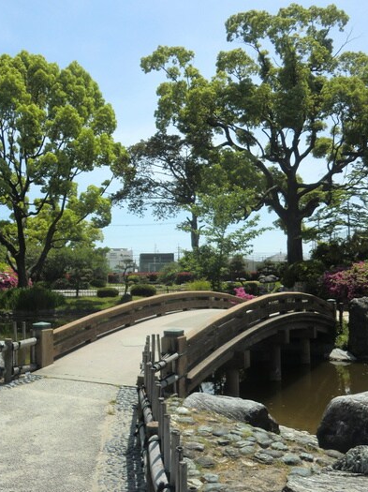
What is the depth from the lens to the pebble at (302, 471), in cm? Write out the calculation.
Edge pixels: (289, 472), (312, 471)
Real size across the line of sight ≈ 27.6 cm
Size in the image = √((312 − 289)² + (472 − 471)²) = 23 px
Focal length ≈ 460 px
Distance = focal length × real size / size in the image = 460 × 27.6 / 23 = 552.0 cm
